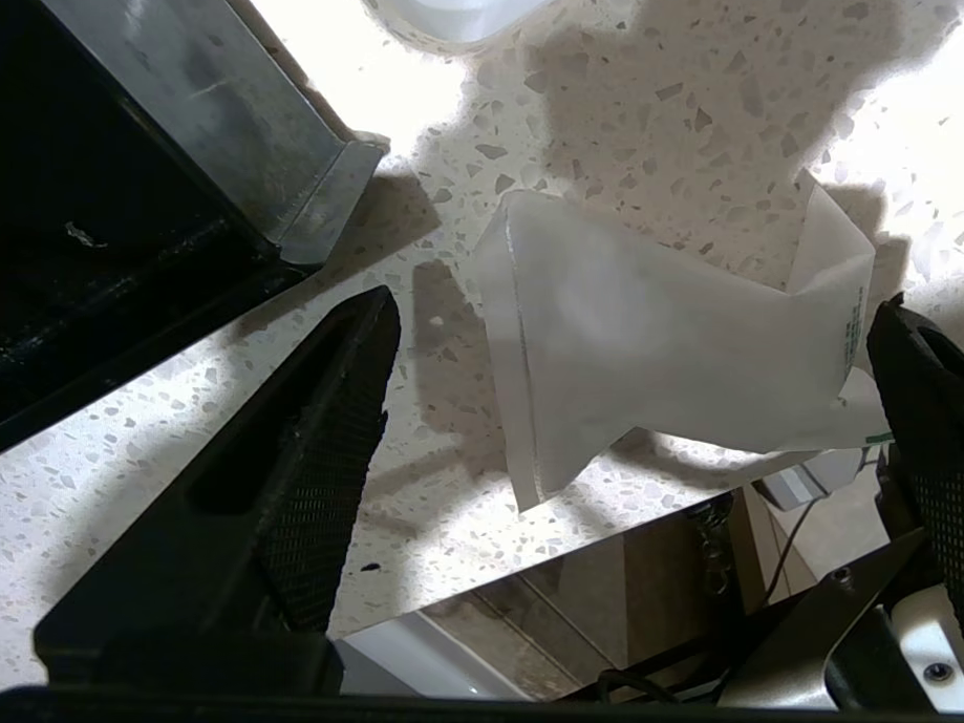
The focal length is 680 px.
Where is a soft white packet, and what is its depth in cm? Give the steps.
Position in the image: (662, 355)
Opposite edges: (491, 356), (869, 290)
Apparent span = sqrt((869 - 491)^2 + (356 - 290)^2) = 384 px
Physical span ≈ 8.4 cm
Distance from the camera = focal length * physical span / apparent span = 680 * 8.4 / 384 = 14.9 cm
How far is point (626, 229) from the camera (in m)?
0.14
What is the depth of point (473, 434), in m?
0.18
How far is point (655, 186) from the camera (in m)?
0.14
